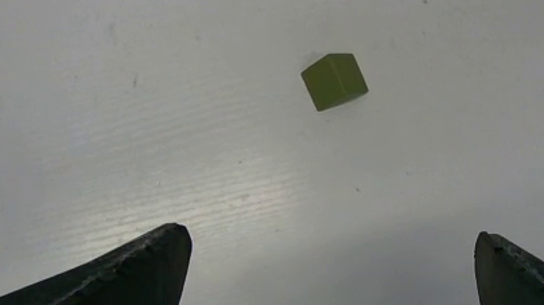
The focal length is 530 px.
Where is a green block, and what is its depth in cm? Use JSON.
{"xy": [333, 79], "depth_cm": 34.4}
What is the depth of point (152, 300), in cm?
12.6
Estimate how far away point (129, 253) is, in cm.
12.0
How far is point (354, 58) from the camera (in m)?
0.363
